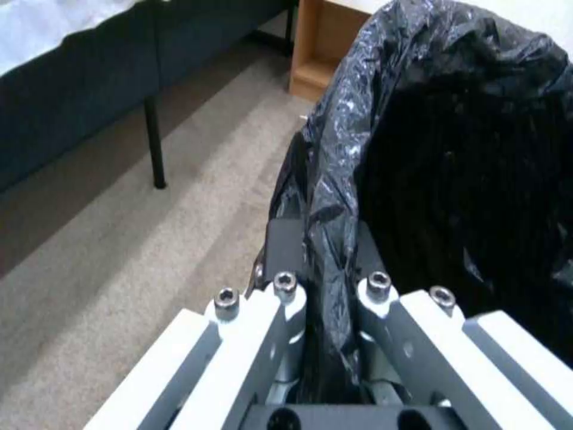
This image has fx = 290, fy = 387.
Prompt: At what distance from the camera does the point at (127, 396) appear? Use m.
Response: approximately 0.063 metres

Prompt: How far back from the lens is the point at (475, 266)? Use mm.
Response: approximately 219 millimetres

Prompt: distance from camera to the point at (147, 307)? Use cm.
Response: approximately 51.6 centimetres

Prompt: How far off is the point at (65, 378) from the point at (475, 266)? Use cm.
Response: approximately 53.1 centimetres

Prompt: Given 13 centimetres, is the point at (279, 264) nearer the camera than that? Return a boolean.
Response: true

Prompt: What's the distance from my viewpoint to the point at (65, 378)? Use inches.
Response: approximately 16.7 inches

